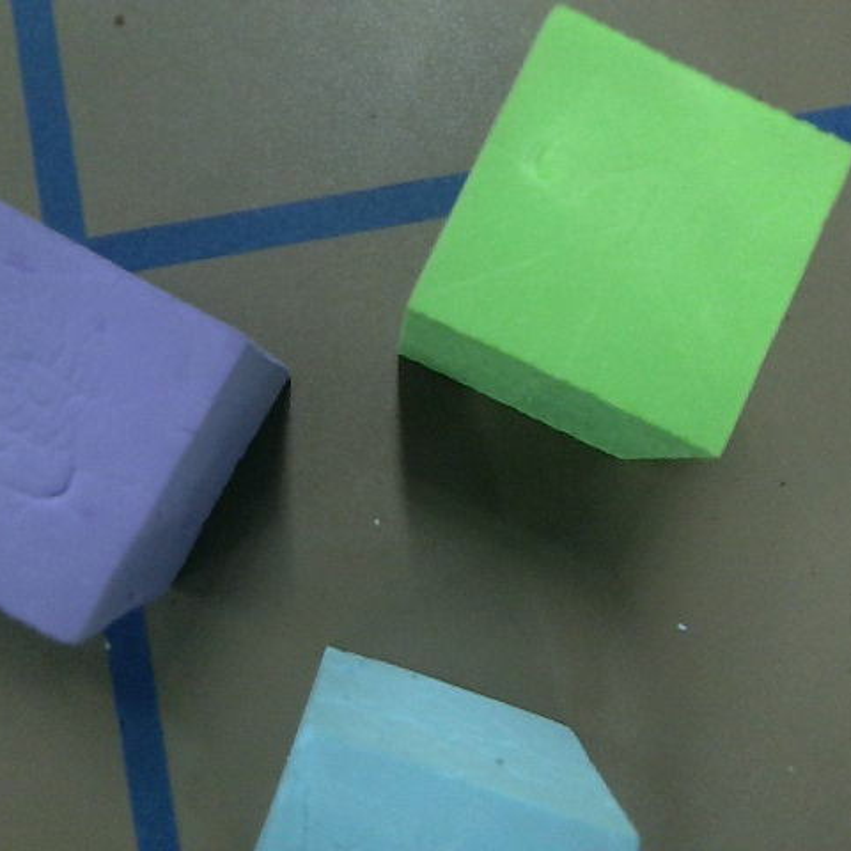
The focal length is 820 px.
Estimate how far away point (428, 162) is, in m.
0.202
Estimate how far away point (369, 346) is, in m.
0.199
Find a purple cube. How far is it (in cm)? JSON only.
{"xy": [52, 417], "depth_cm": 13.9}
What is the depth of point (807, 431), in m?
0.201
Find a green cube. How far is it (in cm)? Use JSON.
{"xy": [616, 266], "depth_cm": 14.1}
